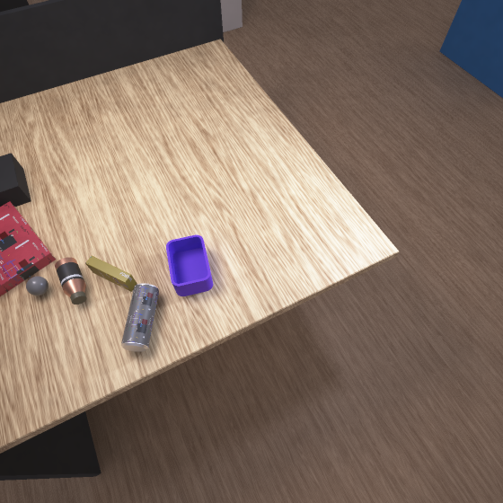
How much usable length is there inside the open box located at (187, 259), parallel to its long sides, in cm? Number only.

11

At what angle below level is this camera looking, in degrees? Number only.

59

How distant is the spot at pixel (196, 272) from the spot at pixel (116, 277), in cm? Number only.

17

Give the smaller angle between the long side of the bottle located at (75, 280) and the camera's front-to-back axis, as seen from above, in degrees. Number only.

29

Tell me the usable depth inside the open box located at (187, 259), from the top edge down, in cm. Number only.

5

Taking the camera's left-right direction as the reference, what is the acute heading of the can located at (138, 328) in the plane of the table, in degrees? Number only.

87

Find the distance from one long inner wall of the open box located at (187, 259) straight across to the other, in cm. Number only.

7

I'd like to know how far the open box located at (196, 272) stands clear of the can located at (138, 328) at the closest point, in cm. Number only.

3

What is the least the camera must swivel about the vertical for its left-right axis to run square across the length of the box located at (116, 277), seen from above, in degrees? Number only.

62

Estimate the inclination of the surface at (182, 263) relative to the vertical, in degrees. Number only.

90

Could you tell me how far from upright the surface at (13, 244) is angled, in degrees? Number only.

90

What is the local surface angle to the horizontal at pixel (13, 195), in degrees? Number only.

90

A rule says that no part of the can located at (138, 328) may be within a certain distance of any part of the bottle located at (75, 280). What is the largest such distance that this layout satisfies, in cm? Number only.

10

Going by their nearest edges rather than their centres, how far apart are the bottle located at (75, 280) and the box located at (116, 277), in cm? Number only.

2

